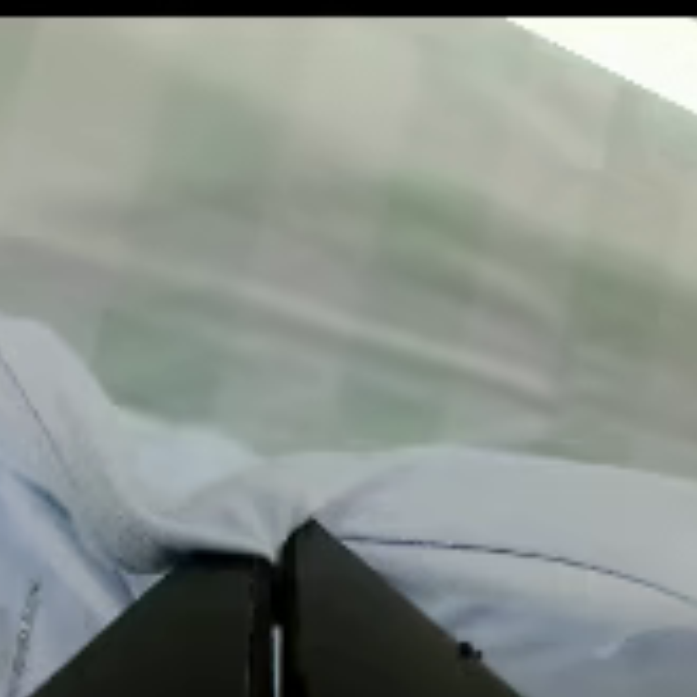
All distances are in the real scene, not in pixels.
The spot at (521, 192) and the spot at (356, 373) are 88 millimeters apart.
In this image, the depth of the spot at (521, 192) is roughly 354 millimeters.
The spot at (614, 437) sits 368 millimeters from the camera.
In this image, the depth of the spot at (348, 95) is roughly 327 millimeters.
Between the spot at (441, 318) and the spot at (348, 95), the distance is 78 millimeters.
